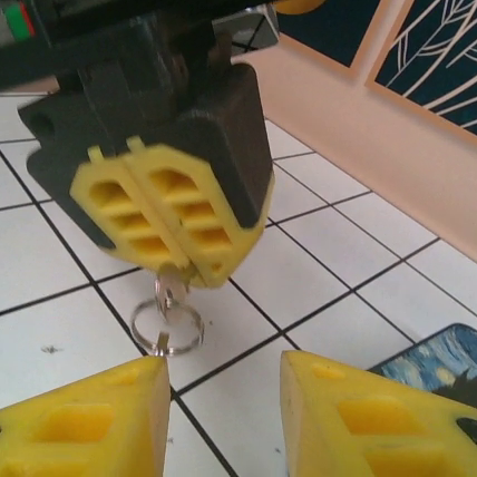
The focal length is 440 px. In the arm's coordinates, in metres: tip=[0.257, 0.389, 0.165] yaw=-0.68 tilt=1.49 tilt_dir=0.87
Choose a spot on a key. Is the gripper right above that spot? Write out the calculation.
Key: at (172, 280)
Where the gripper would land: below the picture
Offset right in the picture ≈ -0.012 m
Offset up in the picture ≈ 0.043 m
Picture right, in the arm's axes = (cos(yaw), sin(yaw)) = (cos(-0.68), sin(-0.68)) = (0.778, -0.629)
Picture up, in the arm's axes = (-sin(yaw), cos(yaw)) = (0.629, 0.778)
Move = offset right * picture right + offset up * picture up = -0.012 * (0.778, -0.629) + 0.043 * (0.629, 0.778) = (0.018, 0.041) m
New position = tip + move = (0.257, 0.389) + (0.018, 0.041) = (0.275, 0.430) m
Length of the move = sqrt(0.018^2 + 0.041^2) = 0.045 m
Lined up (within 0.02 m)? 0.045 >= 0.02, so no
